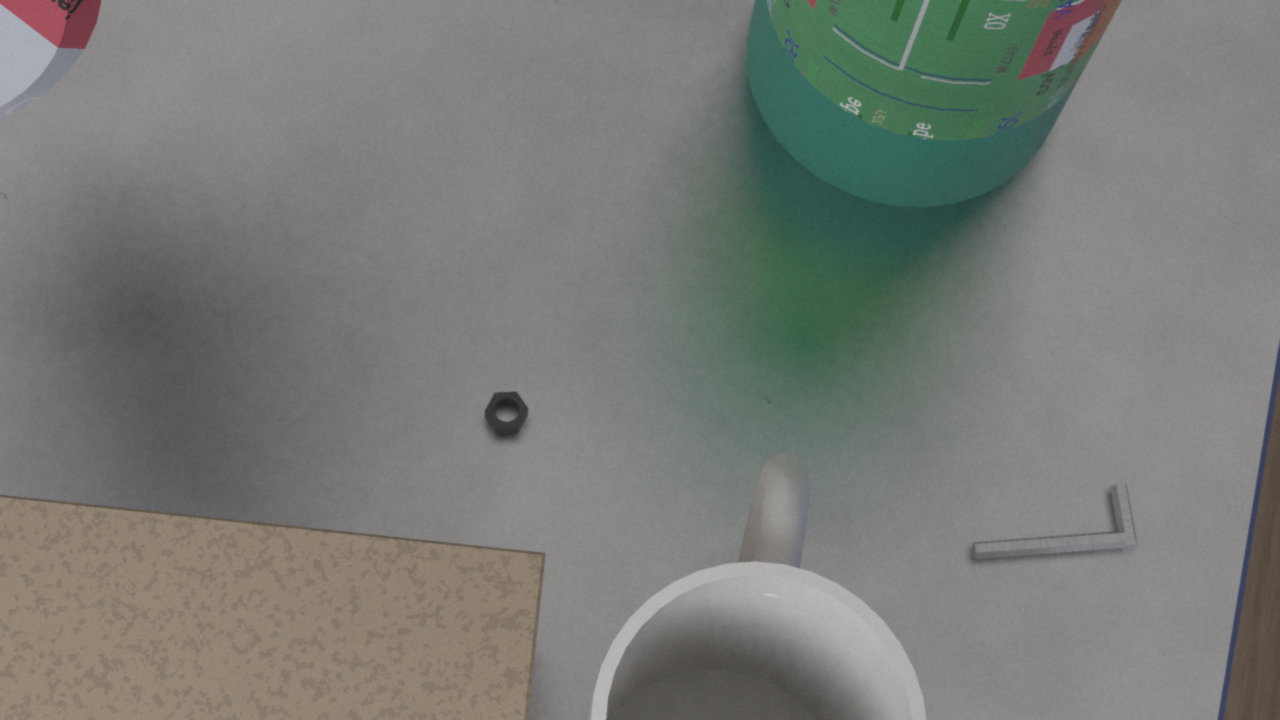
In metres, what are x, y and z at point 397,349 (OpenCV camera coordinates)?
(-0.062, -0.003, 0.579)

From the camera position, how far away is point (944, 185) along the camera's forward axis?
59.3cm

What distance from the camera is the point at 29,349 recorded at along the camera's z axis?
1.875 ft

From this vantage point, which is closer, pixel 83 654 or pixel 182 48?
pixel 83 654

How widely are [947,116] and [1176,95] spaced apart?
100 millimetres

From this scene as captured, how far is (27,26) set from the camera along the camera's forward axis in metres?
0.374

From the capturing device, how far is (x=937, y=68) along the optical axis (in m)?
0.534

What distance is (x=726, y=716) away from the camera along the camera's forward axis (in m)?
0.547

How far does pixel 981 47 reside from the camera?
52.3 cm

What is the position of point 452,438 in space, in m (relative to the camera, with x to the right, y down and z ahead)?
(-0.047, 0.020, 0.571)

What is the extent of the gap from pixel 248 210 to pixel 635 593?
0.468 ft

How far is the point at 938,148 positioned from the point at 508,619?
0.178 metres

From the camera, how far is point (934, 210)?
1.984 ft

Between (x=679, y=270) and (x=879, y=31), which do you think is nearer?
(x=879, y=31)

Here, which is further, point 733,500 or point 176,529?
point 733,500

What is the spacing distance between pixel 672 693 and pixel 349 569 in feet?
0.349

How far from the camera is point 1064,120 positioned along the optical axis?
0.617m
